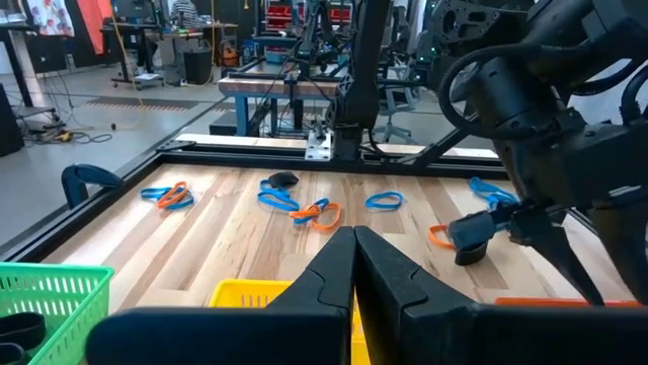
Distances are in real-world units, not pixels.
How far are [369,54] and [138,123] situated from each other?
3924 mm

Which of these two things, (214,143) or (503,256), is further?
(214,143)

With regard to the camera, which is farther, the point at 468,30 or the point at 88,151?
the point at 88,151

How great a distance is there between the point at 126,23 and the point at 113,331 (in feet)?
18.150

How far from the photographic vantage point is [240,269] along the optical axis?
14.99 inches

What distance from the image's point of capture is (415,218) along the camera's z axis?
1.628ft

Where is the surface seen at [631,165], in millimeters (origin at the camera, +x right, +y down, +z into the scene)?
(177, -11, 189)

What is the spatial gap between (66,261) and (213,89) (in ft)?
17.333

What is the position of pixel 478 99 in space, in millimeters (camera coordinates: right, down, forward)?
(127, -72, 273)

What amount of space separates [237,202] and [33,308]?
270 mm

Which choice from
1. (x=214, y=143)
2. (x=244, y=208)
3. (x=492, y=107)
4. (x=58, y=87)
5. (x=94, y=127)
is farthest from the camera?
(x=58, y=87)

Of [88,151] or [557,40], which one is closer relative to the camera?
[557,40]

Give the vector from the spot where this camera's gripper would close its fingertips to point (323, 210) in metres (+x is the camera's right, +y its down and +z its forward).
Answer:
(-0.014, 0.019, 0.394)

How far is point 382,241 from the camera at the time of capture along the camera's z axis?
0.092 meters

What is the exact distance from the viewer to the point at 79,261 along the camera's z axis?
380 millimetres

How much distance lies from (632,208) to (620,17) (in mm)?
121

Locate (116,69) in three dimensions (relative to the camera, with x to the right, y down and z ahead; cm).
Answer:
(-351.7, -194.5, 545.7)

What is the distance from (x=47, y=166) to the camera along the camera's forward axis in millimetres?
2701

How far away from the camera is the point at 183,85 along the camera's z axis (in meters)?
5.320

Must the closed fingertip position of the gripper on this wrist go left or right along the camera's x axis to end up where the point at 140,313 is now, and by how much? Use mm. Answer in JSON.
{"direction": "left", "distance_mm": 30}

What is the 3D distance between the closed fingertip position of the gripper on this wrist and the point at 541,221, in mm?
197

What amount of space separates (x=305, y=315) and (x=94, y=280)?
1.093 ft

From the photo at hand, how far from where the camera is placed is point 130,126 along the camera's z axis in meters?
3.606

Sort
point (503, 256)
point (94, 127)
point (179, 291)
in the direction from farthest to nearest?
point (94, 127), point (503, 256), point (179, 291)

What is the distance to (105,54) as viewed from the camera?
15.519 feet

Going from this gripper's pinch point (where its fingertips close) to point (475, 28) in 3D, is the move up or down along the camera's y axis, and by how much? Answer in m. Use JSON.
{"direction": "up", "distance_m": 0.144}

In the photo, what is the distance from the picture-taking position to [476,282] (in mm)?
376
